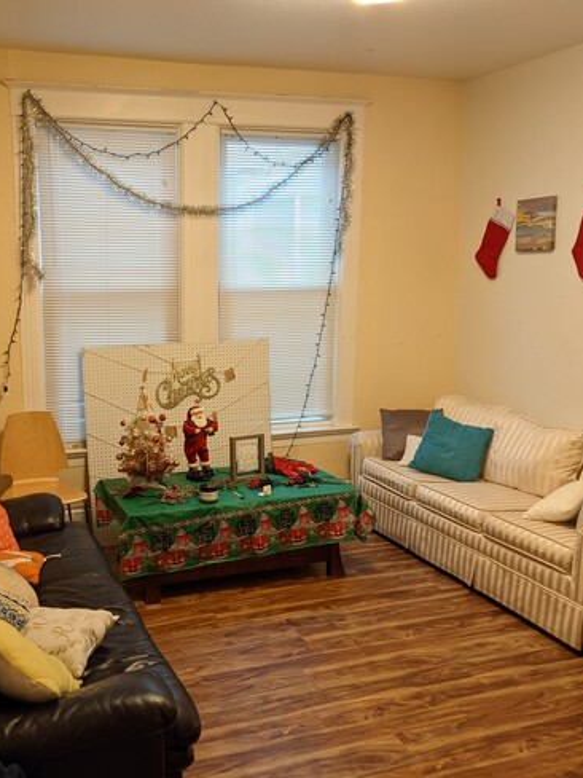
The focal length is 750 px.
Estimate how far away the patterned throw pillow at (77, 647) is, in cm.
216.2
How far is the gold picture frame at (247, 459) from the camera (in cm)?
412.5
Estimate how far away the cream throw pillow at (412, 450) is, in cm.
448.4
